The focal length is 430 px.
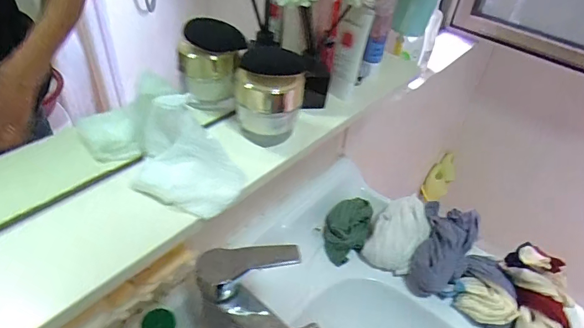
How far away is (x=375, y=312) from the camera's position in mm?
733

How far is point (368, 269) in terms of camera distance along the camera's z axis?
763 millimetres

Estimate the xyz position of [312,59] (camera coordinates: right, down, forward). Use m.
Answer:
(0.024, -0.126, 0.519)

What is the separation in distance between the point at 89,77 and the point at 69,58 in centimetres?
12.9

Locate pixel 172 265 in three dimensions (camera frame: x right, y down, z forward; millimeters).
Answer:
(-116, 98, 418)

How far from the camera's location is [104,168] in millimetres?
415

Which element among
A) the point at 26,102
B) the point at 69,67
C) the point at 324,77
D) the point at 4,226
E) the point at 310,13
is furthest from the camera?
the point at 69,67

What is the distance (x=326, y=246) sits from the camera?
0.775 m

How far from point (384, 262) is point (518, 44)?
3.573 ft

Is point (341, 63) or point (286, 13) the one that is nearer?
point (286, 13)

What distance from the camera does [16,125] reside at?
0.660 metres

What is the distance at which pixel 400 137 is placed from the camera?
51.68 inches

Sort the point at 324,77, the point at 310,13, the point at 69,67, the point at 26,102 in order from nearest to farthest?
1. the point at 310,13
2. the point at 324,77
3. the point at 26,102
4. the point at 69,67

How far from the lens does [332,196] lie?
815 millimetres

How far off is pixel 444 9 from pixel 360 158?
0.492m

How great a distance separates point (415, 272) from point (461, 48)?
37.89 inches

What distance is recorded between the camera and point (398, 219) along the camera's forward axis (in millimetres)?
760

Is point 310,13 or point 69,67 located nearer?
point 310,13

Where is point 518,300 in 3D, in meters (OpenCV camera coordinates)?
(0.352, 0.212, 0.671)

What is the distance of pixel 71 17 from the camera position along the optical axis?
2.702ft

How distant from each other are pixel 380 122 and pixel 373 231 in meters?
0.443

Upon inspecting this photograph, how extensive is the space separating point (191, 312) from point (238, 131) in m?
0.287

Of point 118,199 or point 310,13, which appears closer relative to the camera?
point 118,199
